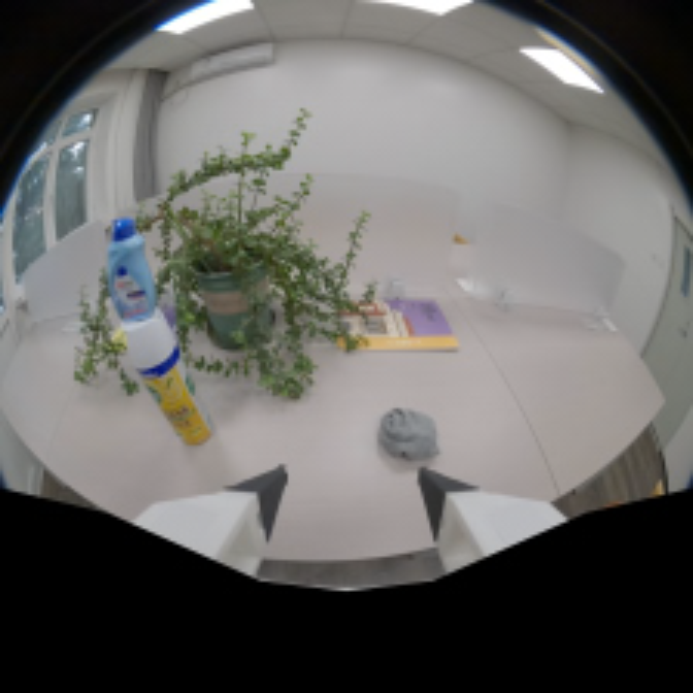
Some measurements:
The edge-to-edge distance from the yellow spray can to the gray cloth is 24 cm.
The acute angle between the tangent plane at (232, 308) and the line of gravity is 3 deg.
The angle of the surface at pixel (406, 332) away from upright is 87 deg.
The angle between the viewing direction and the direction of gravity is 50 deg.
